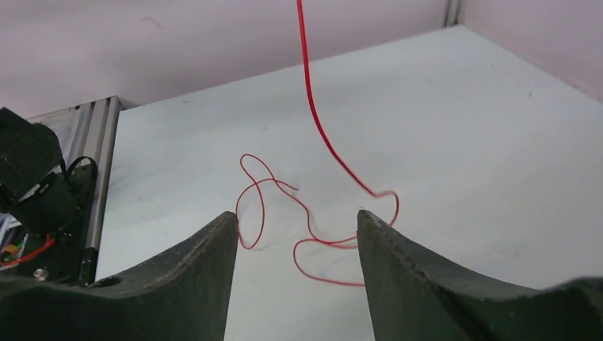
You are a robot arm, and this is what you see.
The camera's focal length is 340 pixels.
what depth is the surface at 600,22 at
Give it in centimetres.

roughly 48.5 centimetres

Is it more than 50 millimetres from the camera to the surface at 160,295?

yes

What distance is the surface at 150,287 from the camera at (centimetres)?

roughly 6.6 centimetres

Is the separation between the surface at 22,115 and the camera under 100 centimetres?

yes

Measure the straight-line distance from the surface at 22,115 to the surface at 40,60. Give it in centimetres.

roughly 12.2 centimetres

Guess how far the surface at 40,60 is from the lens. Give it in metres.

roughly 0.582 metres

